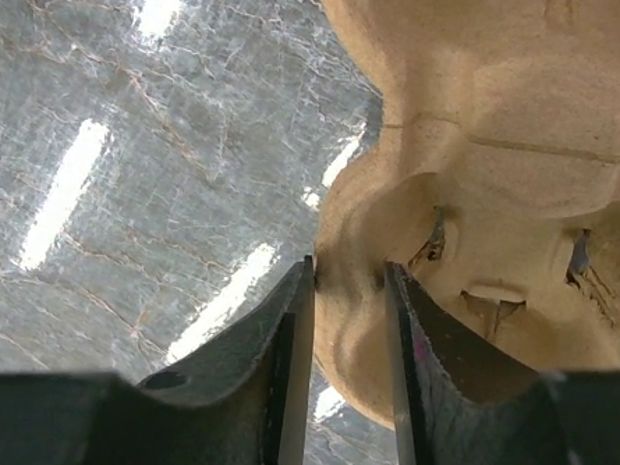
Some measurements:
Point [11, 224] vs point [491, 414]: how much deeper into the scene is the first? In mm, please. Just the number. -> 207
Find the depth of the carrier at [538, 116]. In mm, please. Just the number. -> 109
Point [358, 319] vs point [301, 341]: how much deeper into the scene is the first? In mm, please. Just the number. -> 37
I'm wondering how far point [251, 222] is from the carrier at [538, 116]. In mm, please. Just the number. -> 126
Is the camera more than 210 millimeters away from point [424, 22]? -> nope
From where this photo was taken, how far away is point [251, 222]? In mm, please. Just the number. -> 212
